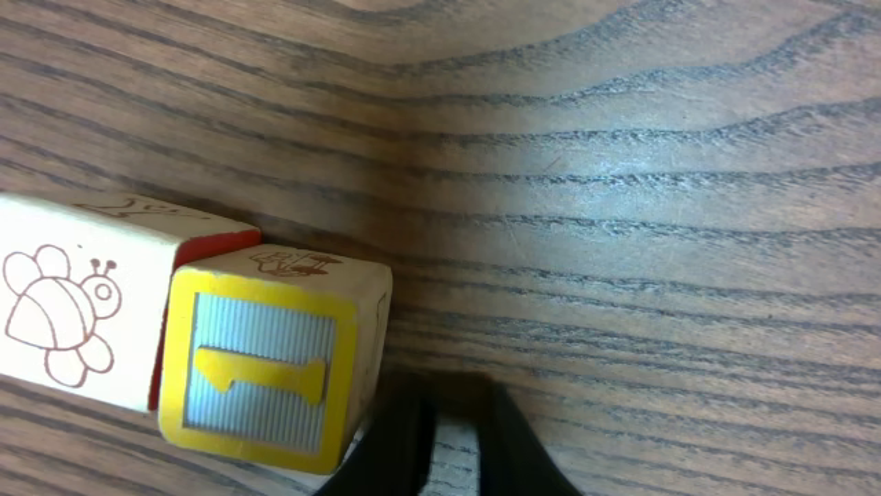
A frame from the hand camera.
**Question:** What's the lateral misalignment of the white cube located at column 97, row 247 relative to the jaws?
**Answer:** Approximately 5.2 centimetres to the left.

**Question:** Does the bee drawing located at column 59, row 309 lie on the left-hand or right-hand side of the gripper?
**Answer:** left

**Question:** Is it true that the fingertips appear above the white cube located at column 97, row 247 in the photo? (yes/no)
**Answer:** No.

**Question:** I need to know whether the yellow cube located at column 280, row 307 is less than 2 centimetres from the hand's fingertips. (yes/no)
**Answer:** no

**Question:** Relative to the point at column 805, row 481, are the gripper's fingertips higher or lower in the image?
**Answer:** The gripper's fingertips are higher in the image.

